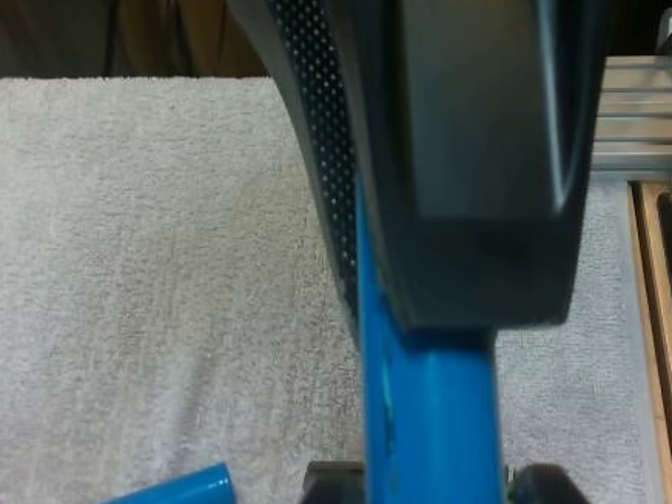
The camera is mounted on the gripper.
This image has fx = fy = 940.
### Please report the distance between the lens and the surface at (549, 248). Answer in a sentence.
The distance between the lens and the surface at (549, 248) is 10.3 centimeters.

### How far does the surface at (581, 353) lie from the point of view of this shot? Answer in a sentence.
Judging by eye, the surface at (581, 353) is 42.3 centimeters from the camera.

### Between the surface at (492, 208) and the surface at (527, 347), which is nearer the lens? Answer in a sentence.
The nearer to the camera, of the surface at (527, 347) and the surface at (492, 208), is the surface at (492, 208).

### Estimate depth: the surface at (60, 60). Answer in a sentence.
In this image, the depth of the surface at (60, 60) is roughly 163.3 centimeters.

### Between the surface at (552, 446) and the surface at (144, 100), which is at greater depth? Answer in a sentence.
As for the surface at (552, 446) and the surface at (144, 100), the farther away is the surface at (144, 100).

### How distant is the surface at (549, 248) from the surface at (581, 353)? Reply in plain English.
Straight-line distance, the surface at (581, 353) to the surface at (549, 248): 33.4 centimeters.

